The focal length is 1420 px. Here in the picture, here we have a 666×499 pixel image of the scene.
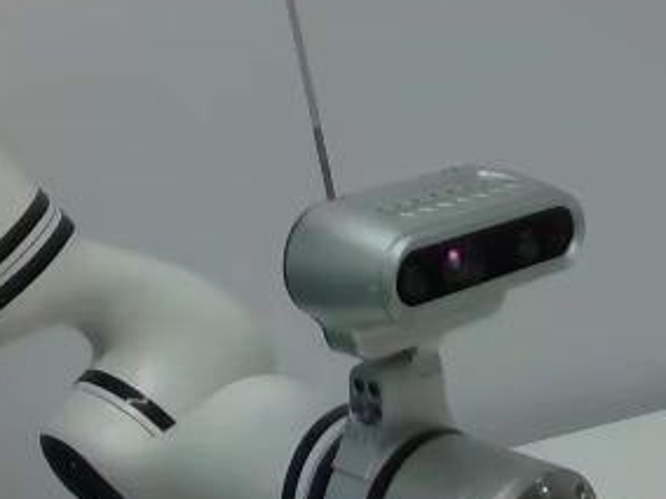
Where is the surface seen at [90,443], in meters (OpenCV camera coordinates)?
(-0.097, 0.078, 0.576)

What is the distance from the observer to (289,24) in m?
0.872

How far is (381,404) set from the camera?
19.16 inches

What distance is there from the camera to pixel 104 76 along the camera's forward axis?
86.4cm

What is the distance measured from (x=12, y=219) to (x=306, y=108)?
33.6cm

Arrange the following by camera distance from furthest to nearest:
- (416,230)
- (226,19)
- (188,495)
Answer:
1. (226,19)
2. (188,495)
3. (416,230)

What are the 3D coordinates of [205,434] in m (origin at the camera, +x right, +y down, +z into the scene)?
(-0.049, 0.072, 0.551)

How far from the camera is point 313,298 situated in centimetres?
46.6

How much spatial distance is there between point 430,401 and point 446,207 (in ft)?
0.247

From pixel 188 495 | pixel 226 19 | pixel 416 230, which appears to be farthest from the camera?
pixel 226 19

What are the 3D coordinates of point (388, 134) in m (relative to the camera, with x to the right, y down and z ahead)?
(0.035, -0.072, 0.890)

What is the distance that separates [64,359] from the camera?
880mm

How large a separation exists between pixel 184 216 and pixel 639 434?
317 millimetres

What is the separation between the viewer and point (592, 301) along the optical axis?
36.39 inches

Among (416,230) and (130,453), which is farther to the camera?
(130,453)

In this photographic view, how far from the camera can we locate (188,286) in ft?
1.988

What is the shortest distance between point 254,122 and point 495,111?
15.3 cm

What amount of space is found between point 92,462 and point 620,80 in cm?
47.3

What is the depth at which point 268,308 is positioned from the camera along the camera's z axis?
90.2 cm

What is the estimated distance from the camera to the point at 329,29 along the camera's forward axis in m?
0.876

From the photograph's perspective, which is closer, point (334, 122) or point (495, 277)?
point (495, 277)

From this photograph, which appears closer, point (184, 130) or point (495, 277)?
point (495, 277)

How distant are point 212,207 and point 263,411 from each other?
35.7cm
